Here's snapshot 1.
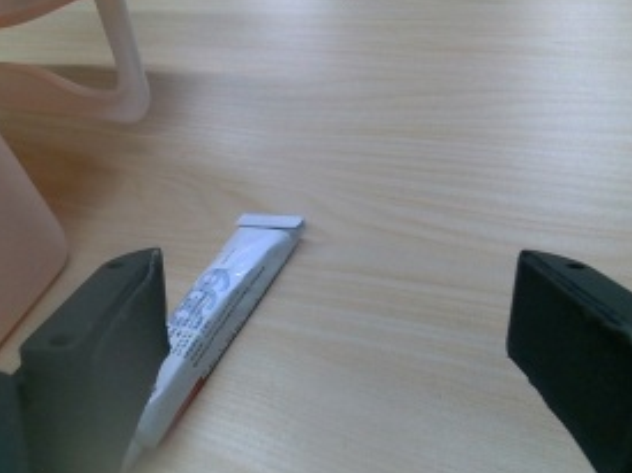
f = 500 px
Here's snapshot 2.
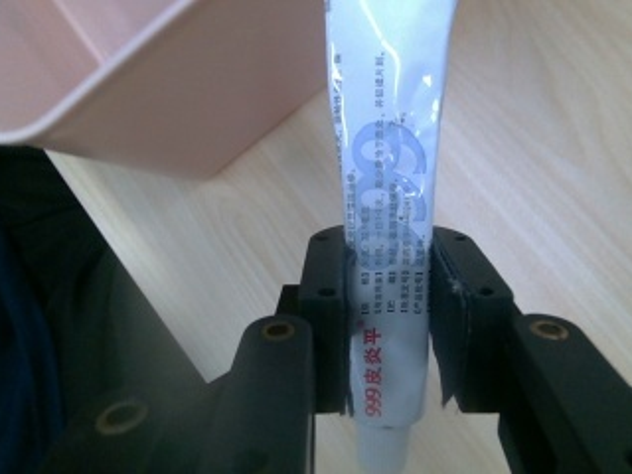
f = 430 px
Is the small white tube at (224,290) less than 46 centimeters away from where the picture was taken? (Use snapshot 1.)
Yep.
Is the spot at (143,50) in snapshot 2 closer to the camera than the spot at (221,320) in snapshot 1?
Yep.
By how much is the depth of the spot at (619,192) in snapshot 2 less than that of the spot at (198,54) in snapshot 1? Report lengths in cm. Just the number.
15.2
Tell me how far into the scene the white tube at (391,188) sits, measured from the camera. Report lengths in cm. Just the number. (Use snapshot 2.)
8.9
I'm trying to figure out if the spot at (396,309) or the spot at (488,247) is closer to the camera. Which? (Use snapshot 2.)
spot at (396,309)
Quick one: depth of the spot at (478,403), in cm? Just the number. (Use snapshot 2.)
7.7
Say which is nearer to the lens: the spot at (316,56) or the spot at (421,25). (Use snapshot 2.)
spot at (421,25)
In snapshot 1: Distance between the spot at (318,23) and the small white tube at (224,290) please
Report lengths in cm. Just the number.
24.8
